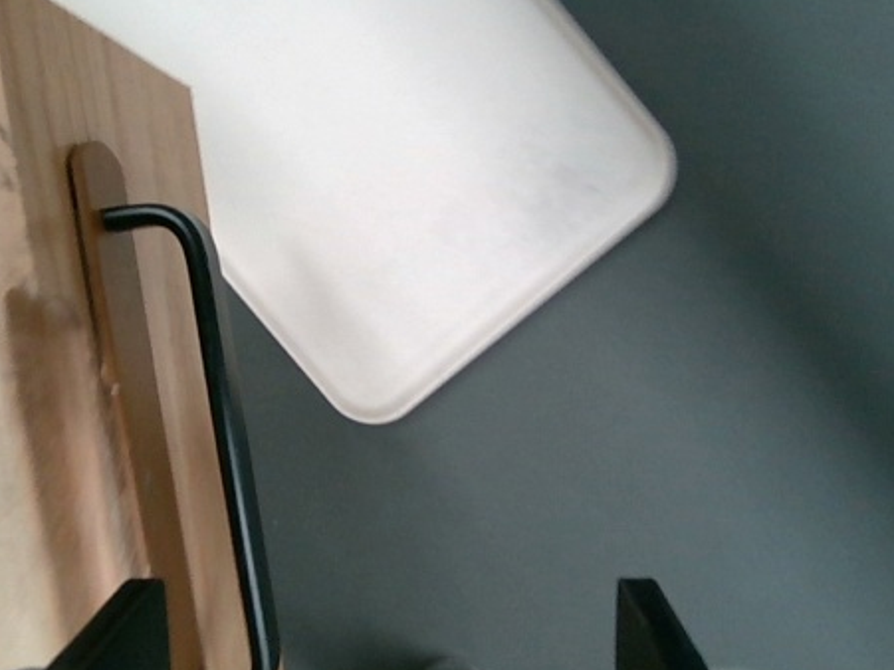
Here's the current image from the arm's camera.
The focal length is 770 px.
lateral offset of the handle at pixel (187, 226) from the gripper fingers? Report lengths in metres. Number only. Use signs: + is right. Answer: -0.054
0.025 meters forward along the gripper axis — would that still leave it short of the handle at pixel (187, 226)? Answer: Yep
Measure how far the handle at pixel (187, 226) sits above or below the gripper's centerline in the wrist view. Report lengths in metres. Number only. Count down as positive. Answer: -0.074
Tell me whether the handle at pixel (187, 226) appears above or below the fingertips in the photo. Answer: Above
